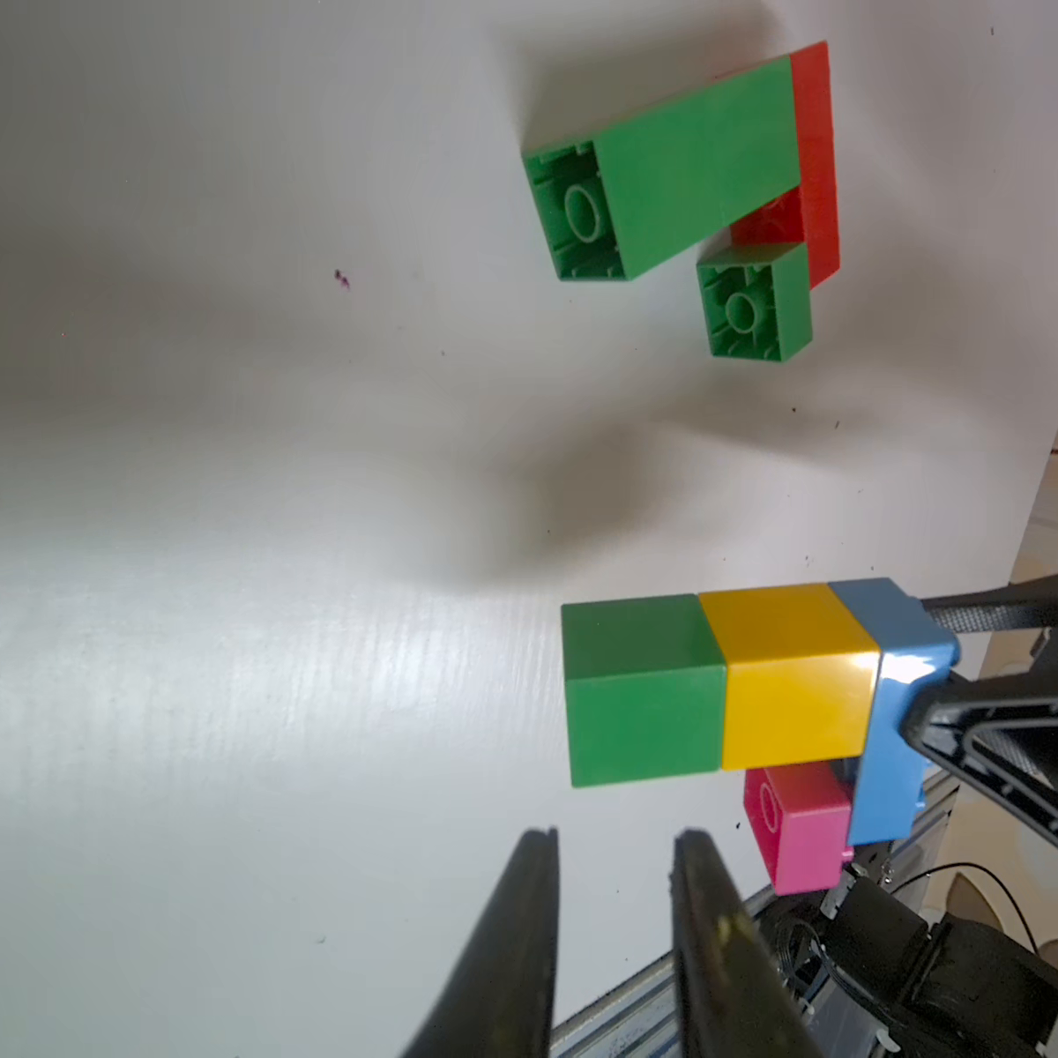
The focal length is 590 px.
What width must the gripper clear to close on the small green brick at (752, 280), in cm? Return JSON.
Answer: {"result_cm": 3.6}
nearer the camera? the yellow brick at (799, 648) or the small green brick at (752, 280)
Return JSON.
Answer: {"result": "yellow brick"}
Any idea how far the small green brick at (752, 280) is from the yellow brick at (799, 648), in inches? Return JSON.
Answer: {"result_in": 4.7}
